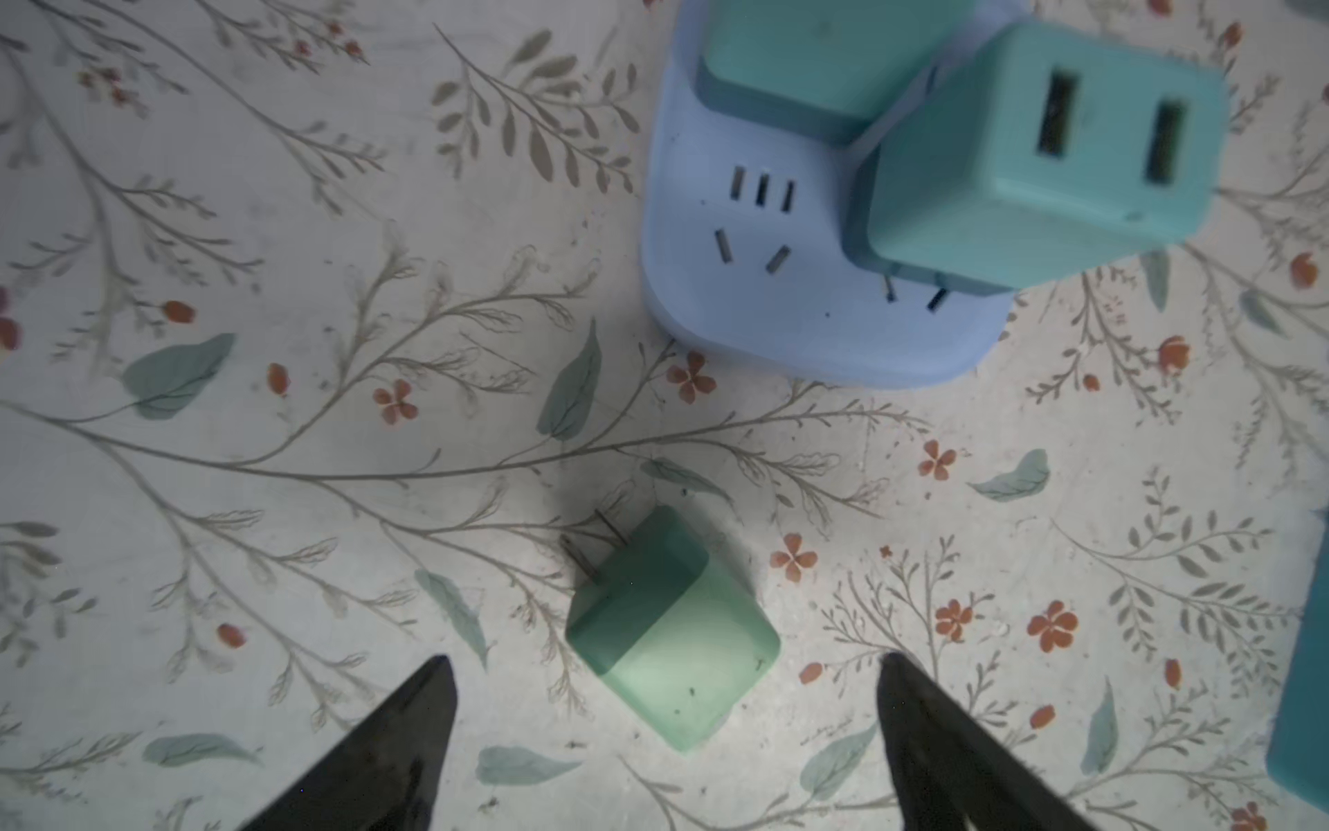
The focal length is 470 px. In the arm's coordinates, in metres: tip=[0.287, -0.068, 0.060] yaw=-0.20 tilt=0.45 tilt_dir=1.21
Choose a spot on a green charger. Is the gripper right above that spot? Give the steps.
Green charger: at (671, 633)
Going straight down, the gripper lands at: (653, 627)
Error right in the picture ≈ 0.005 m
Error up in the picture ≈ -0.002 m
Picture right, in the arm's axes = (cos(yaw), sin(yaw)) = (cos(-0.20), sin(-0.20)) = (0.980, -0.199)
Picture up, in the arm's axes = (-sin(yaw), cos(yaw)) = (0.199, 0.980)
Move = error right * picture right + error up * picture up = 0.005 * (0.980, -0.199) + (-0.002) * (0.199, 0.980) = (0.005, -0.003) m
New position = tip + move = (0.287, -0.068) + (0.005, -0.003) = (0.292, -0.071) m
Length of the move = sqrt(0.005^2 + (-0.003)^2) = 0.006 m
Lined up (within 0.02 m)? 0.006 < 0.02, so yes
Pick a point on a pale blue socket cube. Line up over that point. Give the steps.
Pale blue socket cube: at (1049, 168)
Going straight down, the gripper lands at: (653, 627)
Error right in the picture ≈ 0.057 m
Error up in the picture ≈ 0.086 m
Picture right, in the arm's axes = (cos(yaw), sin(yaw)) = (cos(-0.20), sin(-0.20)) = (0.980, -0.199)
Picture up, in the arm's axes = (-sin(yaw), cos(yaw)) = (0.199, 0.980)
Move = error right * picture right + error up * picture up = 0.057 * (0.980, -0.199) + 0.086 * (0.199, 0.980) = (0.073, 0.073) m
New position = tip + move = (0.287, -0.068) + (0.073, 0.073) = (0.360, 0.005) m
Length of the move = sqrt(0.073^2 + 0.073^2) = 0.103 m
Already lined up (within 0.02 m)? 0.103 >= 0.02, so no
